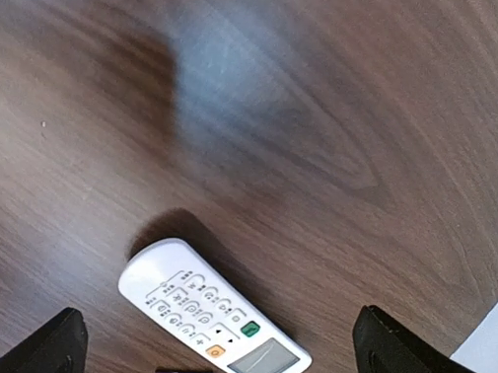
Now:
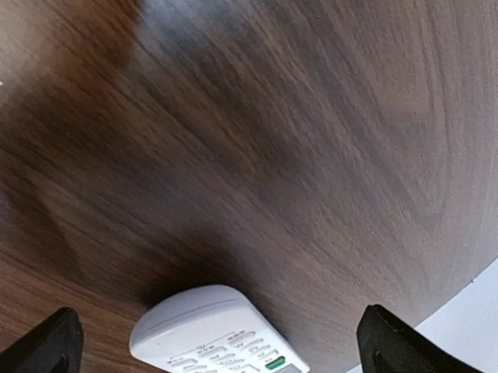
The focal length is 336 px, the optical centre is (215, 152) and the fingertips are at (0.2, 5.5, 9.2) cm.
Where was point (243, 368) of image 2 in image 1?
[215, 326]
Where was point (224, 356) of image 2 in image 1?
[186, 300]
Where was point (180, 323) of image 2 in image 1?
[142, 259]
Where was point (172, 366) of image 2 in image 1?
[150, 308]
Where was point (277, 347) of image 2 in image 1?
[240, 307]
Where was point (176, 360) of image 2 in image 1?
[151, 300]
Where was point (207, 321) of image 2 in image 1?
[160, 258]
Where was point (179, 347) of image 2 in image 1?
[149, 285]
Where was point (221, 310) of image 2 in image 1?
[167, 248]
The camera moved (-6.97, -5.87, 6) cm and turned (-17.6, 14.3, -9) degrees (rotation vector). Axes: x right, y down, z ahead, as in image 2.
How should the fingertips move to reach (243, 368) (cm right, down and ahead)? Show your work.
Match in image 1: (215, 326)
Lens distortion: too large to triangulate
Estimated depth ≈ 12.9 cm
Right of the camera ≈ 1.2 cm
Down from the camera ≈ 9.7 cm
From the fingertips = (right, down, depth) − fingertips = (1.2, 9.7, 12.9) − (0.2, 5.5, 9.2) = (1.0, 4.2, 3.7) cm
Between the fingers? no
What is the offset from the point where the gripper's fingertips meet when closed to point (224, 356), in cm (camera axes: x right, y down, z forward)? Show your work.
Match in image 1: (186, 300)
Lens distortion: too large to triangulate
Estimated depth ≈ 11.3 cm
Right of the camera ≈ 0.3 cm
Down from the camera ≈ 7.9 cm
From the fingertips = (right, down, depth) − fingertips = (0.3, 7.9, 11.3) − (0.2, 5.5, 9.2) = (0.1, 2.4, 2.1) cm
Between the fingers? no
